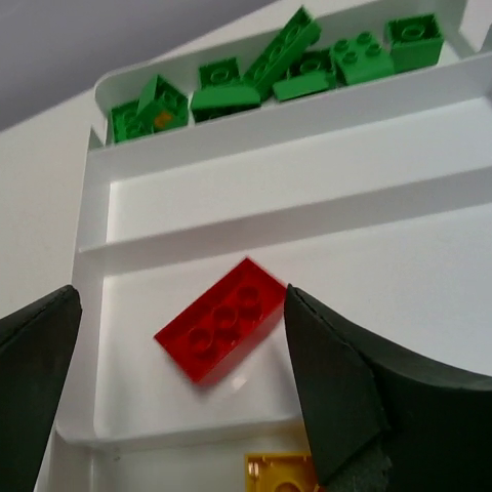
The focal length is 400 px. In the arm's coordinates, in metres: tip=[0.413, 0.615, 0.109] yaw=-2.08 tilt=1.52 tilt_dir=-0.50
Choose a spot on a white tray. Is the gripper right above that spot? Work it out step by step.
White tray: pixel (374, 194)
Going straight down, the gripper lands at: (206, 344)
Gap right in the image ≈ 0.090 m
Gap up in the image ≈ 0.071 m
Image right, in the arm's axes = (cos(yaw), sin(yaw)) = (cos(-2.08), sin(-2.08)) = (-0.487, -0.873)
Image up, in the arm's axes = (-sin(yaw), cos(yaw)) = (0.873, -0.487)
Move = gap right · image right + gap up · image up = 0.090 · (-0.487, -0.873) + 0.071 · (0.873, -0.487) = (0.018, -0.113) m
Target = tip + move = (0.413, 0.615) + (0.018, -0.113) = (0.431, 0.502) m
Distance to move = √(0.018² + (-0.113)²) = 0.114 m
Lined up (within 0.02 m)? 0.114 ≥ 0.02, so no
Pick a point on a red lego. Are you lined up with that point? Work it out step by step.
Red lego: pixel (233, 317)
Going straight down, the gripper lands at: (206, 344)
Gap right in the image ≈ 0.012 m
Gap up in the image ≈ 0.013 m
Image right, in the arm's axes = (cos(yaw), sin(yaw)) = (cos(-2.08), sin(-2.08)) = (-0.487, -0.873)
Image up, in the arm's axes = (-sin(yaw), cos(yaw)) = (0.873, -0.487)
Move = gap right · image right + gap up · image up = 0.012 · (-0.487, -0.873) + 0.013 · (0.873, -0.487) = (0.006, -0.017) m
Target = tip + move = (0.413, 0.615) + (0.006, -0.017) = (0.419, 0.598) m
Distance to move = √(0.006² + (-0.017)²) = 0.018 m
Lined up (within 0.02 m)? 0.018 < 0.02, so yes
